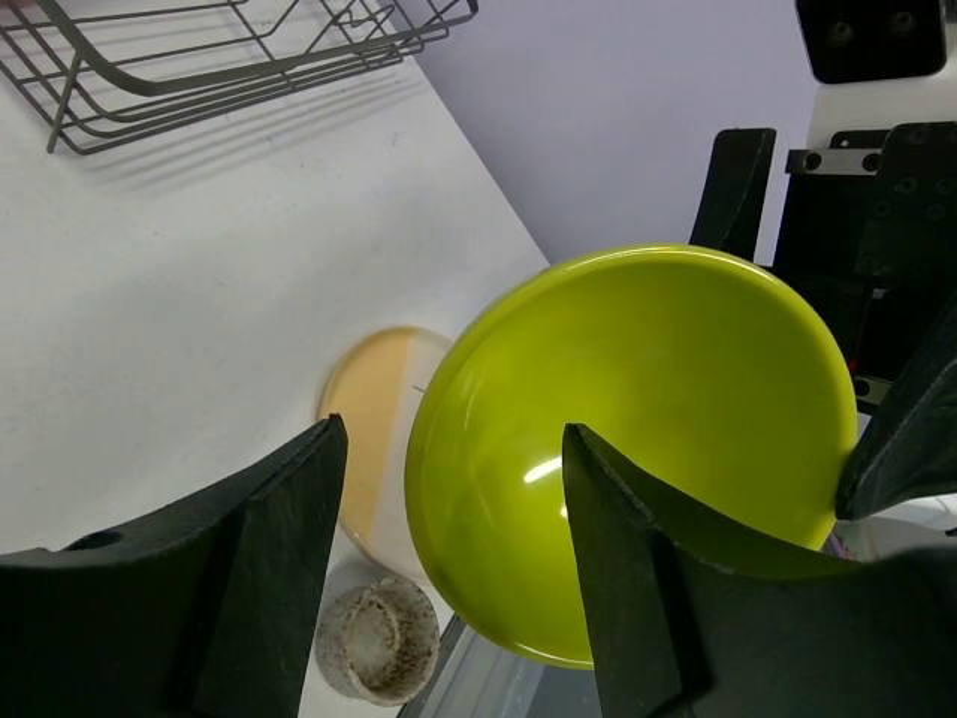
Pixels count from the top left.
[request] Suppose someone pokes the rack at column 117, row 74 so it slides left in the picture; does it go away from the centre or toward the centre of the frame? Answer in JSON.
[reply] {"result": "away from the centre"}
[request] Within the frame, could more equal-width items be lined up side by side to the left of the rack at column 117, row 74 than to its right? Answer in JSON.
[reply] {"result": "no"}
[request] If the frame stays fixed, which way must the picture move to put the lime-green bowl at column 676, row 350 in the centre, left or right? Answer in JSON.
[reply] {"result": "left"}
